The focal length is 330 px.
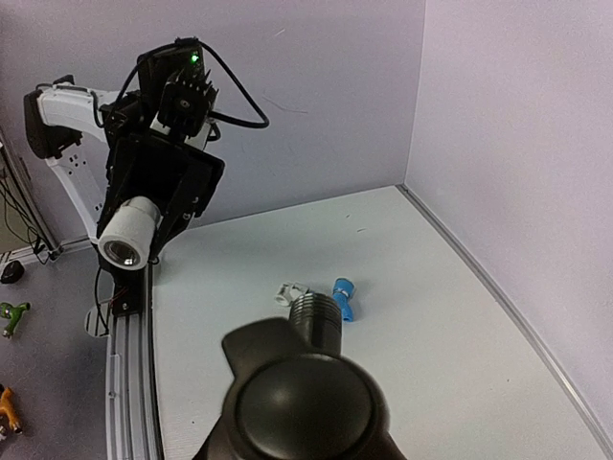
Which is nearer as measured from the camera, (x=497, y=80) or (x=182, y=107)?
(x=182, y=107)

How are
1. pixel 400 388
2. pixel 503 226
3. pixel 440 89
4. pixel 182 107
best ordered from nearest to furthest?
pixel 182 107 → pixel 400 388 → pixel 503 226 → pixel 440 89

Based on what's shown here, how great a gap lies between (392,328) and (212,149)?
0.561 meters

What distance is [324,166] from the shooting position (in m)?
0.878

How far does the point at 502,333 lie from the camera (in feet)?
1.842

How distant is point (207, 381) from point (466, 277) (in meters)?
0.586

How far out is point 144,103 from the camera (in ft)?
0.985

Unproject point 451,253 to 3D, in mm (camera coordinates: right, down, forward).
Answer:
(368, 55, 742)

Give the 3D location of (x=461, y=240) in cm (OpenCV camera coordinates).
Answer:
(41.8, 2.4, 78.5)

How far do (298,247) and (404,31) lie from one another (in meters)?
0.608

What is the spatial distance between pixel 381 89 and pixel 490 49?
312 millimetres

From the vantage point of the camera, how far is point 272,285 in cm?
68.9

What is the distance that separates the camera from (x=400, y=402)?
0.479 metres

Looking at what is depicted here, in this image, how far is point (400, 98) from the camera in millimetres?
816

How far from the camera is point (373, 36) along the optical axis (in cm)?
68.9

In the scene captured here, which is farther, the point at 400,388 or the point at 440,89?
the point at 440,89

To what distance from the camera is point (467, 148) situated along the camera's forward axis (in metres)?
0.693

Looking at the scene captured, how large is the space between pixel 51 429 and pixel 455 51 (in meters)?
1.148

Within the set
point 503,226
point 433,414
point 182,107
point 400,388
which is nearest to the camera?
point 182,107

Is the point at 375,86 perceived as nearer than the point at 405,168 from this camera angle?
Yes

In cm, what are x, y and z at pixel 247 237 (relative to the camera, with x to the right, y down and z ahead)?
(-12.7, 1.5, 80.6)

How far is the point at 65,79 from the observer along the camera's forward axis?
399 mm

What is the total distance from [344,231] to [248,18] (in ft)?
1.784
